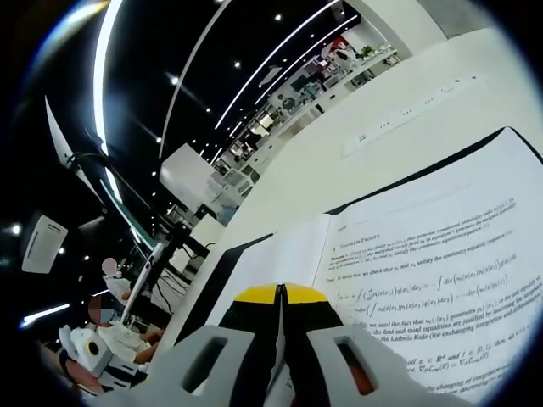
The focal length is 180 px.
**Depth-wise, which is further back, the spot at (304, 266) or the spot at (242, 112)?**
the spot at (242, 112)

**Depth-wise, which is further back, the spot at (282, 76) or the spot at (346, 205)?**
the spot at (282, 76)

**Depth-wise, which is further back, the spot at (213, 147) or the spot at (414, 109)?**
the spot at (213, 147)

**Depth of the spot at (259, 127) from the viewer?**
5.14 metres

